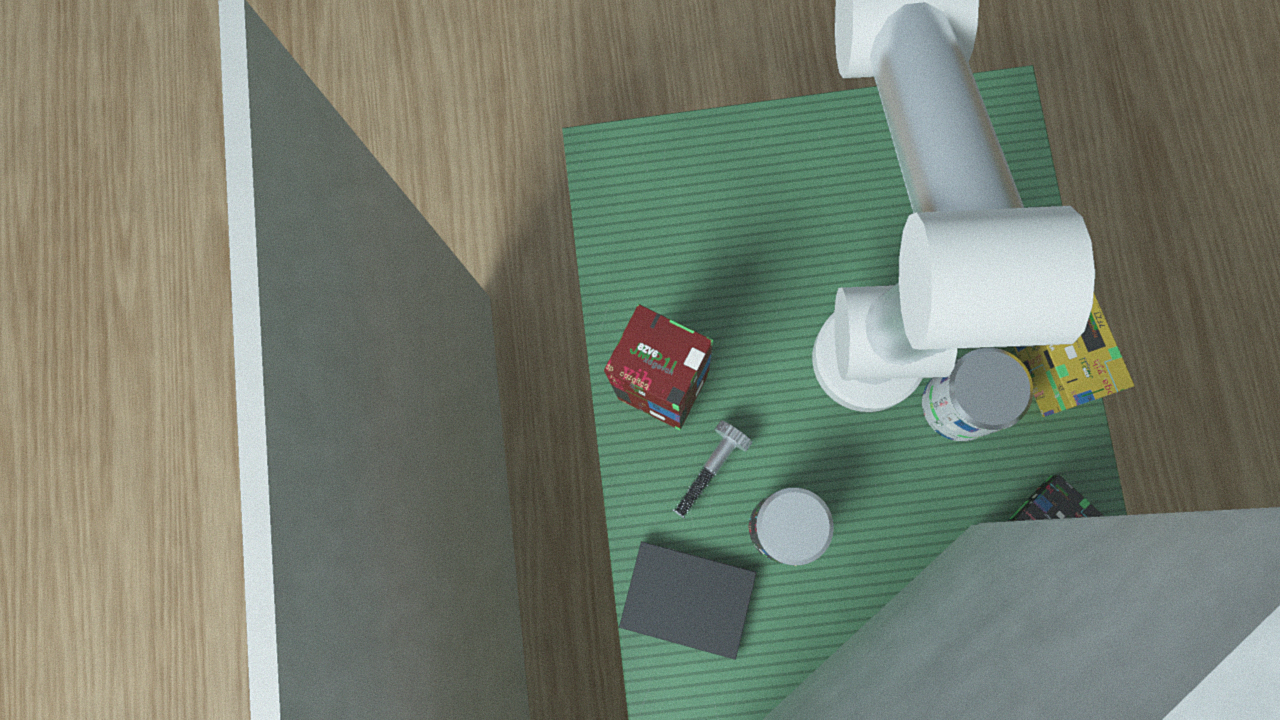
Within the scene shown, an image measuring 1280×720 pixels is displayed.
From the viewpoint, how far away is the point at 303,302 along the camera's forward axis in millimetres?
816

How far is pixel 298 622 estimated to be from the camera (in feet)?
2.37

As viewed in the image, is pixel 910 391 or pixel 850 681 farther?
pixel 910 391

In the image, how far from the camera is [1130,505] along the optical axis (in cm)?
161.2

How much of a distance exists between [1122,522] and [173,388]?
1.58 meters

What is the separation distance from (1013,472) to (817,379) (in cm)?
21.0

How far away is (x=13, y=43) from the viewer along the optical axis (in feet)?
6.11

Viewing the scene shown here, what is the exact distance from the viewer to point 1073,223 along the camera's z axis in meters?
0.56

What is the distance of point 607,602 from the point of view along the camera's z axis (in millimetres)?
1625

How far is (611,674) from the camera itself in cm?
160.4

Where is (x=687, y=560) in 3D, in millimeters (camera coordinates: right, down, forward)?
(46, 192, 945)

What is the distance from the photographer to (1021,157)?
1021mm

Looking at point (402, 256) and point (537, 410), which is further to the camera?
point (537, 410)

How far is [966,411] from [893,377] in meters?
0.08

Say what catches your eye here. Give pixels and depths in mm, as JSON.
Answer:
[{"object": "bolt", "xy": [713, 464], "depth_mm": 953}]

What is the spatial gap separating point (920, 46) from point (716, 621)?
21.39 inches

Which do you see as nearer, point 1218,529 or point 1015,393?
point 1218,529

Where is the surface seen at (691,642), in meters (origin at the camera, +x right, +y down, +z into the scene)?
(0.049, 0.267, 0.931)
